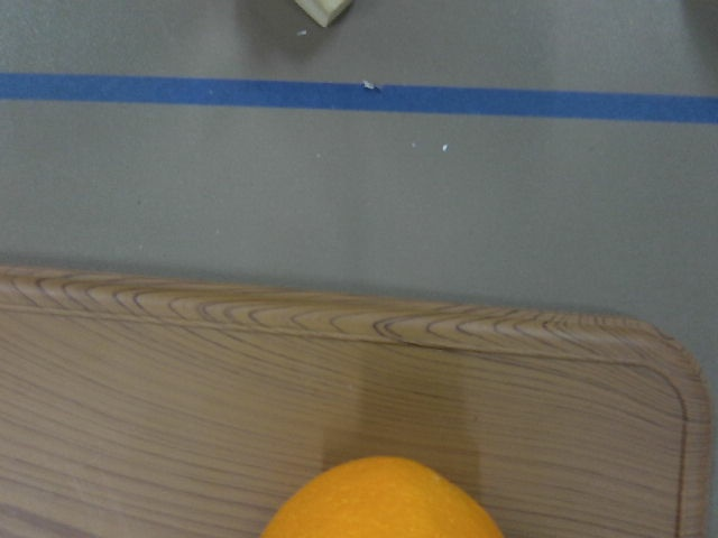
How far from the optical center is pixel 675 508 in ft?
0.565

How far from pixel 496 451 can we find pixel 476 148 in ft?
0.349

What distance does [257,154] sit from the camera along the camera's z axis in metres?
0.192

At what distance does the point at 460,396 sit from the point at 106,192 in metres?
0.147

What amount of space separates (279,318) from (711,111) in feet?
0.573

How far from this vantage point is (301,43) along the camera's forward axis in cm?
19.3

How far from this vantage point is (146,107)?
0.193 m

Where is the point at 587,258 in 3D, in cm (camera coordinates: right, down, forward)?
(8.3, -0.5, 18.9)

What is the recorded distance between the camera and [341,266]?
0.190 meters

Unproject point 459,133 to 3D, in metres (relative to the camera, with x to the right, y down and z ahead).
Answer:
(0.037, -0.051, 0.191)

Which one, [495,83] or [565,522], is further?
[495,83]

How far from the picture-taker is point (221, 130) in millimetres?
192

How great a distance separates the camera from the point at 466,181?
7.52 inches

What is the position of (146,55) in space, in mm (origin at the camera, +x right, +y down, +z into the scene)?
(-79, -80, 193)

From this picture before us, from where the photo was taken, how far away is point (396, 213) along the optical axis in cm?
19.1

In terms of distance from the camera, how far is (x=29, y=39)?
0.194 m

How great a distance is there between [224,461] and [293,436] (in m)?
0.024

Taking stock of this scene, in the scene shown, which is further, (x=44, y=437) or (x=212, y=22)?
(x=212, y=22)

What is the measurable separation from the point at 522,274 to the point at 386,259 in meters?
0.050

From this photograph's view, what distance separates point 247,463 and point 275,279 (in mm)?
64
